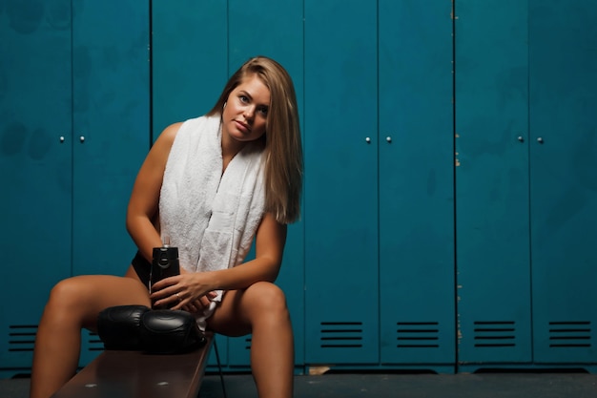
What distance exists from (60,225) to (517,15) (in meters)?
2.14

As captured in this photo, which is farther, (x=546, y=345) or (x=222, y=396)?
(x=546, y=345)

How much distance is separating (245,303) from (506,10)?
206 cm

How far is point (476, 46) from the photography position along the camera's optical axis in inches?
122

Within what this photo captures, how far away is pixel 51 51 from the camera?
3.01 meters

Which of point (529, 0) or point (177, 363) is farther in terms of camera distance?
point (529, 0)

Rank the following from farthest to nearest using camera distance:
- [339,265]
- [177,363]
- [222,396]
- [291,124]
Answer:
[339,265]
[222,396]
[291,124]
[177,363]

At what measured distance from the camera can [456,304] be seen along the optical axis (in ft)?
10.0

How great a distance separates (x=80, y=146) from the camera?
301 centimetres

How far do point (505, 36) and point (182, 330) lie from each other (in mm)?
2228

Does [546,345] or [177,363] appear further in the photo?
[546,345]

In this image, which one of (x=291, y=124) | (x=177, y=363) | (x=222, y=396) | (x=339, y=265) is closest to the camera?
(x=177, y=363)

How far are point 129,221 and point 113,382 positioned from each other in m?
0.73

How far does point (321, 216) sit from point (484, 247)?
0.71 metres

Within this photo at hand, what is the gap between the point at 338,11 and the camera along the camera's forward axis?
10.1 feet

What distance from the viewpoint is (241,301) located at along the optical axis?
167cm

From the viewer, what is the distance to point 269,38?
305cm

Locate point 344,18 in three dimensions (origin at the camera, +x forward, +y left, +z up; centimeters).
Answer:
(306, -20, 77)

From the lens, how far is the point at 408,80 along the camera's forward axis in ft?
10.1

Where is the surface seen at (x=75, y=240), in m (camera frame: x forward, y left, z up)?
(2.98, 0.93, -0.17)

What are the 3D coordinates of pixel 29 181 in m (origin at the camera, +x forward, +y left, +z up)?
(2.99, 1.12, 0.07)

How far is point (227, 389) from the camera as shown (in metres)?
2.71

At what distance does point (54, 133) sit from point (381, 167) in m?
1.39
